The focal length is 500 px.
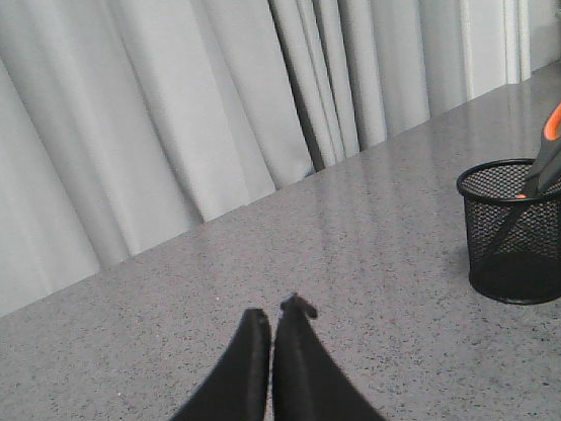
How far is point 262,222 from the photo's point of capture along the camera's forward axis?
26.60 inches

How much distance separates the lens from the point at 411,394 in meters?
0.357

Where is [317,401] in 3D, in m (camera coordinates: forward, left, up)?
(0.076, -0.006, -0.029)

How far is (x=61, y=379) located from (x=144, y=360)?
0.253ft

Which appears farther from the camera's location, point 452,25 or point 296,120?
point 452,25

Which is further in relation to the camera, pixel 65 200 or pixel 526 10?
pixel 526 10

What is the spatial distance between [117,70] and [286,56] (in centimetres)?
27.6

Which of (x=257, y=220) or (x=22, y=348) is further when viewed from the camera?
(x=257, y=220)

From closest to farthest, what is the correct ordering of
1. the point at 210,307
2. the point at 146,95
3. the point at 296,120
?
the point at 210,307 → the point at 146,95 → the point at 296,120

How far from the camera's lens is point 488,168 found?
0.449 meters

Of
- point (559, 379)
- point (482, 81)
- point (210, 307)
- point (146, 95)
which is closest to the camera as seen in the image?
point (559, 379)

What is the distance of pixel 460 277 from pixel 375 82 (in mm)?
488

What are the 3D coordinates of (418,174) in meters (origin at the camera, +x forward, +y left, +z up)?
(0.718, -0.198, 0.052)

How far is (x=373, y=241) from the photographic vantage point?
0.570 meters

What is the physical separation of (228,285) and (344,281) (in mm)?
128

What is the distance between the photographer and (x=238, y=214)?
2.354ft

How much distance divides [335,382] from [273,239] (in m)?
0.541

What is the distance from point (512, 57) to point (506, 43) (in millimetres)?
31

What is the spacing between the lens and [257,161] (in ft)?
2.463

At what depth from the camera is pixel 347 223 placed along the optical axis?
0.623 metres

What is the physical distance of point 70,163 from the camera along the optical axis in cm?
61.2

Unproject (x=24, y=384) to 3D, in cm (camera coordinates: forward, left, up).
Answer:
(45.9, 23.3, -15.8)

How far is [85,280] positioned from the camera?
0.625 m
